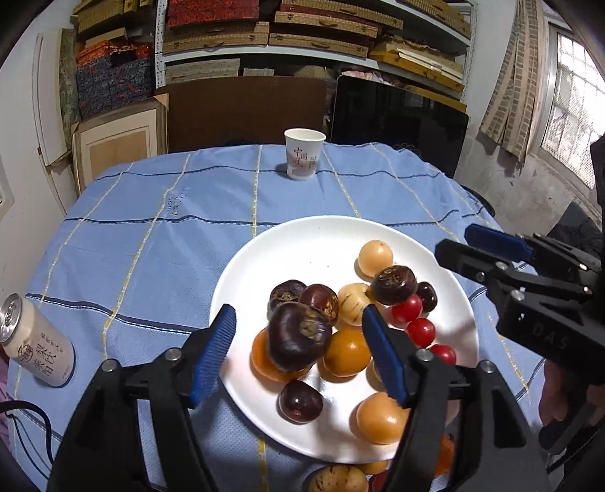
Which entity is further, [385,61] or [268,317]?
[385,61]

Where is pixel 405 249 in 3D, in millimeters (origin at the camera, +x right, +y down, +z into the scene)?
(125, 4, 265)

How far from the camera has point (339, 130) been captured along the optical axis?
1.118 m

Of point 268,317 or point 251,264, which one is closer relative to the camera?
point 268,317

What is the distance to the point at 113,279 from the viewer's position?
21.0 cm

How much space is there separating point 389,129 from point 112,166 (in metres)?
1.281

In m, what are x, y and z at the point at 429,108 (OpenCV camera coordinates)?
(0.765, -0.824, 1.080)

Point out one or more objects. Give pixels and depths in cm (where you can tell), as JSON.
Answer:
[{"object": "speckled pale fruit", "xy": [338, 480]}, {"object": "big dark fruit", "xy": [300, 336], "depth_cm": 13.0}, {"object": "paper cup", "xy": [304, 159], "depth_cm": 38.4}, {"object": "worktop", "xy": [168, 235], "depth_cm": 27.5}, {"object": "orange fruit", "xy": [264, 361]}]

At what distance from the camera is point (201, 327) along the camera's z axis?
0.639 ft

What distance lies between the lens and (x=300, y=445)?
10.6 cm

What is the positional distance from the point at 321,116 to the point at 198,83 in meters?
0.671

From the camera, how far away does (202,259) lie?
254 mm

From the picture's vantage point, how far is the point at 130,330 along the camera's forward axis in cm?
17.4

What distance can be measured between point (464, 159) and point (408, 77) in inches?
28.97

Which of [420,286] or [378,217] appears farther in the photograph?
[378,217]

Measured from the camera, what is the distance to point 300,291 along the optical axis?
0.200m

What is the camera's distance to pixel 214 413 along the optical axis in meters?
0.141

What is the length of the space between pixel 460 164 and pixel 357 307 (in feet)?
5.852
